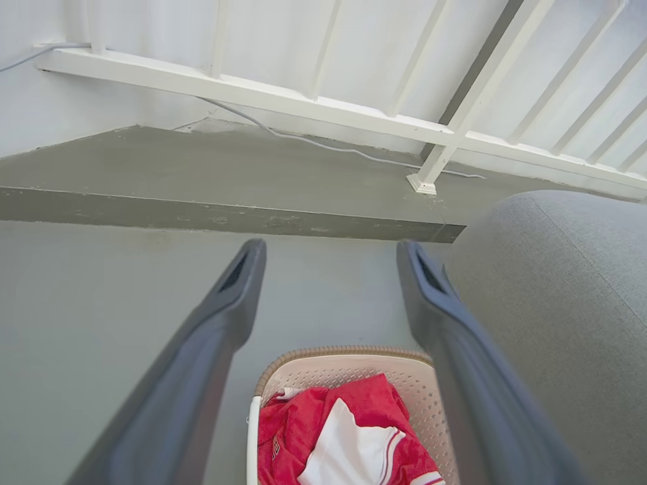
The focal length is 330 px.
[request] Could you tell me how far apart the surface at (125, 387) and the surface at (623, 442) really are, in centimeters?
[reply] 62.0 cm
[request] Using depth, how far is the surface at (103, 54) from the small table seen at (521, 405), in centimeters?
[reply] Small table not visible
[request] Give me the depth of the white railing seen at (441, 135). Answer in centimeters.
[reply] 78.3 cm
[request] Give a pixel on the basket, and its distance along the optical axis in centimeters.
[reply] (321, 370), 43.9 cm
[request] How far are the surface at (555, 67) and the surface at (560, 376) from each other, in centimeters?
[reply] 77.9 cm
